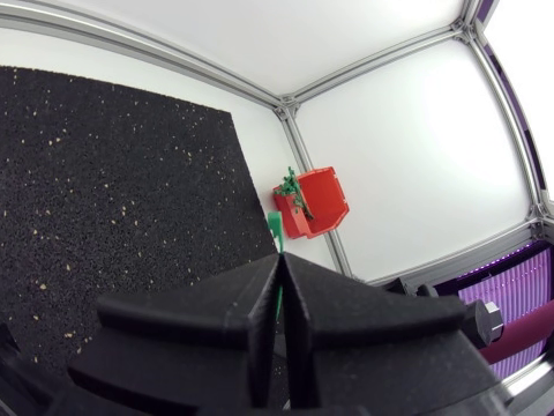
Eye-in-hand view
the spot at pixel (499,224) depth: 64.6 cm.
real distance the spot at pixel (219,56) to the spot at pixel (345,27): 33.5 cm.
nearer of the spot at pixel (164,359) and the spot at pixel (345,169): The spot at pixel (164,359).
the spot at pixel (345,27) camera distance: 54.5 cm.
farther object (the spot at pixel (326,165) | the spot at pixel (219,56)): The spot at pixel (326,165).
